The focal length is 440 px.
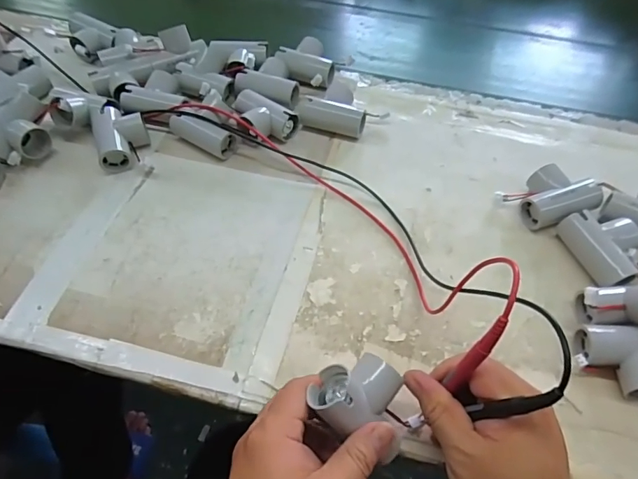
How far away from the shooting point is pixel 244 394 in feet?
1.177

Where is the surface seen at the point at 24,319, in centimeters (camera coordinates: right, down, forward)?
(-25.8, 7.0, 39.6)

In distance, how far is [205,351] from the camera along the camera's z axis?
14.96 inches

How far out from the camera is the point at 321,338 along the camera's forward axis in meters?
0.384

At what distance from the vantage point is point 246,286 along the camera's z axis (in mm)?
412

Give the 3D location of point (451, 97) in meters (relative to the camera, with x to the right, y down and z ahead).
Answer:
(0.170, -0.182, 0.565)

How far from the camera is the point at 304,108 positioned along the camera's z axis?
515 millimetres

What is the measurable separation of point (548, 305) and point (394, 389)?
186 mm

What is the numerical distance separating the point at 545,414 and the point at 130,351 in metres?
0.320

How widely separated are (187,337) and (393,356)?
0.584ft

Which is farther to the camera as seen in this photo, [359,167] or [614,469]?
[359,167]

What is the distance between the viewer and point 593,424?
340 millimetres

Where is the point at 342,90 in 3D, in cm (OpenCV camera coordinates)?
(2.9, -18.1, 54.1)

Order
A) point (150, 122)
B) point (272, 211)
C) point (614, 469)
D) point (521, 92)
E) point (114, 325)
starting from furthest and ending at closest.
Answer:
1. point (521, 92)
2. point (150, 122)
3. point (272, 211)
4. point (114, 325)
5. point (614, 469)

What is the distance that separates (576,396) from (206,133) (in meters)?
0.429

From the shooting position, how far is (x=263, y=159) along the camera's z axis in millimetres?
498

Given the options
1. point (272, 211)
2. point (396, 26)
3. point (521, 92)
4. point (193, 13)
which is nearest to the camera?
point (272, 211)

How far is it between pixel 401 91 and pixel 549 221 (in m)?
0.257

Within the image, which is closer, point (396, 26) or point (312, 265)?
point (312, 265)

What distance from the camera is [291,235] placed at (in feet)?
1.446

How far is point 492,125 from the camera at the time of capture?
1.751ft

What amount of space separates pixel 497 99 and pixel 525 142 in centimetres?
8.4

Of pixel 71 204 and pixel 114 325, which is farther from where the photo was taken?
pixel 71 204
